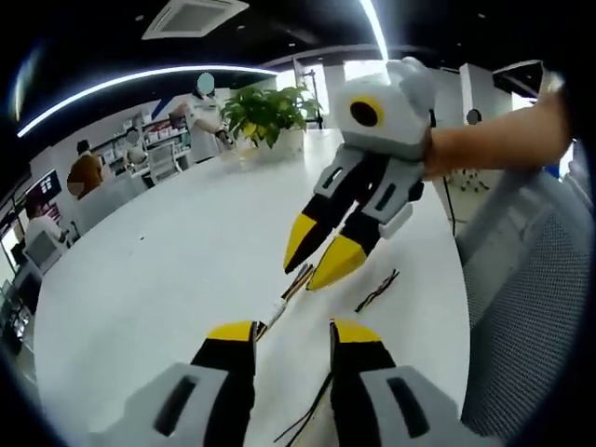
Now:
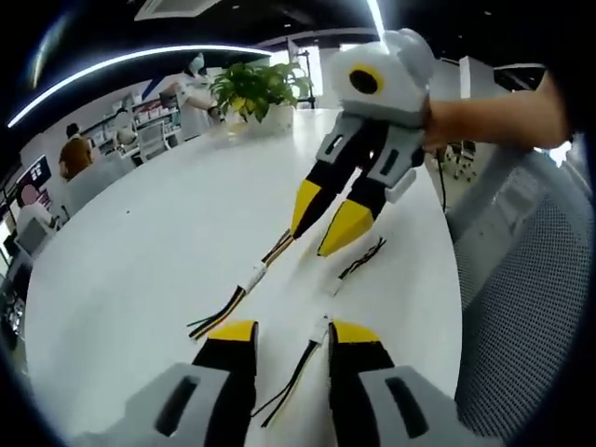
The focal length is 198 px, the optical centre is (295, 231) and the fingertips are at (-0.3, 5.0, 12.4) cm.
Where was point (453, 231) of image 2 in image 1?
[463, 254]
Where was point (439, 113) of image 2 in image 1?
[440, 142]
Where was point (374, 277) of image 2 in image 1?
[388, 306]
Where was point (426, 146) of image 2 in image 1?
[426, 177]
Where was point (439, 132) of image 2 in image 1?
[439, 162]
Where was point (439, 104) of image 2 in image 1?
[440, 134]
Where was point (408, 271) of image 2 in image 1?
[419, 299]
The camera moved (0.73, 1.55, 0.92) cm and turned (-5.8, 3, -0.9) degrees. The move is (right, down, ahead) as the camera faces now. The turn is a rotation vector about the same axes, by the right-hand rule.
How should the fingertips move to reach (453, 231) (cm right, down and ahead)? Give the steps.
Same point in image 1: (463, 254)
Lens distortion: too large to triangulate
Depth by eye: about 22.1 cm
Right of the camera: about 23.3 cm
Down from the camera: about 0.0 cm
From the fingertips = (right, down, depth) - fingertips = (23.3, 0.0, 22.1) - (-0.3, 5.0, 12.4) = (23.6, -5.0, 9.7) cm
Would the fingertips close on that exact spot? no
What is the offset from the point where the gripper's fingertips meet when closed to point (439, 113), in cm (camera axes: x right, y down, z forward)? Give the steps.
Same point in image 1: (440, 142)
Lens distortion: too large to triangulate
Depth by eye: about 13.0 cm
Right of the camera: about 14.3 cm
Down from the camera: about -11.8 cm
From the fingertips = (right, down, depth) - fingertips = (14.3, -11.8, 13.0) - (-0.3, 5.0, 12.4) = (14.6, -16.8, 0.6) cm
Would the fingertips close on that exact spot? no
